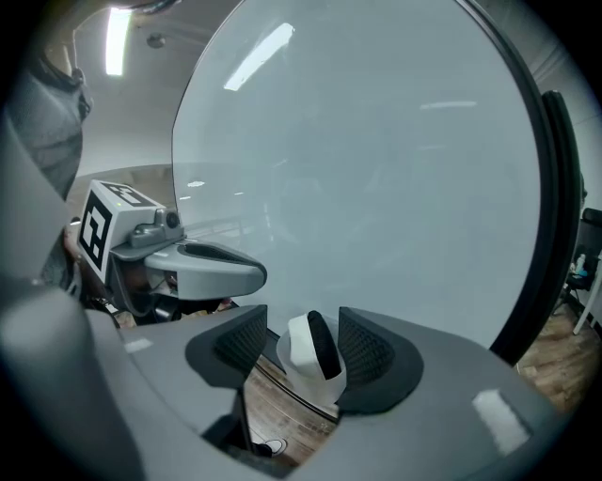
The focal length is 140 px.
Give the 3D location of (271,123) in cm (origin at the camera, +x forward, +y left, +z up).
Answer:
(16.9, 4.5, 16.5)

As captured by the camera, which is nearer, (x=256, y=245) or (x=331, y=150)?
(x=331, y=150)

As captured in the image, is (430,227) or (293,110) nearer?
(430,227)

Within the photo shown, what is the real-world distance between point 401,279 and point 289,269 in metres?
0.145

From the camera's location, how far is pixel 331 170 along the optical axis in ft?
0.447

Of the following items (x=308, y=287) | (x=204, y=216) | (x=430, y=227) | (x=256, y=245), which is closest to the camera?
(x=430, y=227)

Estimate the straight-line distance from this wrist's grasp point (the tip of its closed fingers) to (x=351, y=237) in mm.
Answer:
84

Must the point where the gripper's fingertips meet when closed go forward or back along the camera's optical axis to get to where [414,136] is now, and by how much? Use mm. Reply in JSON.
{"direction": "back", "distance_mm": 22}

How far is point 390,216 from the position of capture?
0.112 meters

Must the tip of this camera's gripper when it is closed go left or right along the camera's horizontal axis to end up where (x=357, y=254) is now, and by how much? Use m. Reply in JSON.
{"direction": "right", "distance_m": 0.063}

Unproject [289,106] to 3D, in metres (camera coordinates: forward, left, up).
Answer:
(0.145, 0.018, 0.171)

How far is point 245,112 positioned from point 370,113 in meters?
0.216

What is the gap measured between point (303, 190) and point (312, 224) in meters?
0.043

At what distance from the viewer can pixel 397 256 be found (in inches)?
4.47

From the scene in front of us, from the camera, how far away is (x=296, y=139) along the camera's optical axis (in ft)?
0.499

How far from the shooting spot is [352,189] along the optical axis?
0.128 meters

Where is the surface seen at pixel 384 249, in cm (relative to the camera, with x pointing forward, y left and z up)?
(12.0, -7.5, -1.0)

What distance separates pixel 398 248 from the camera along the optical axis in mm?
112

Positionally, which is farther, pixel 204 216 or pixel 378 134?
pixel 204 216

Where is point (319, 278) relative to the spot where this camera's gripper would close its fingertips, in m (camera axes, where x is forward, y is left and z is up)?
(0.069, -0.028, 0.002)

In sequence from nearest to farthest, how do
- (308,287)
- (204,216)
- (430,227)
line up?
1. (430,227)
2. (308,287)
3. (204,216)

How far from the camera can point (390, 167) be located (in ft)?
0.335

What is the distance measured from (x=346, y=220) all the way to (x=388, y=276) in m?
0.068

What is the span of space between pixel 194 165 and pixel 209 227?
0.235 m

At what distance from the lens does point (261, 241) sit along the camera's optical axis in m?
0.237

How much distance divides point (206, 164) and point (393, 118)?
0.424 metres

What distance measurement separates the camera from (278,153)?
0.174 m
